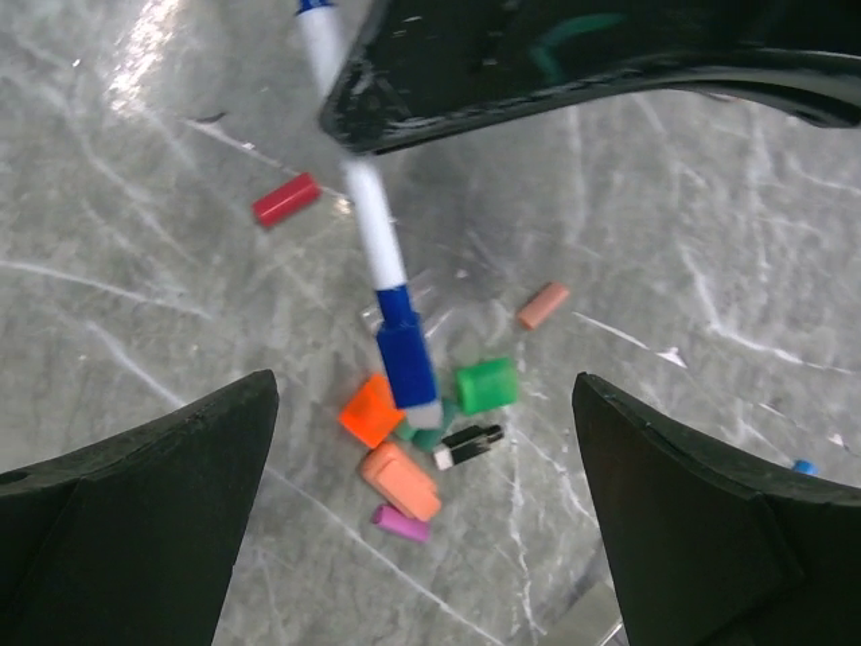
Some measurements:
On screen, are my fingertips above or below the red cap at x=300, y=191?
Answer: Below.
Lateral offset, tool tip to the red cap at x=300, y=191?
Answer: 0.059 meters to the left.
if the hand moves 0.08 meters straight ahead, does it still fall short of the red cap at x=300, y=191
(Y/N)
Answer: Y.
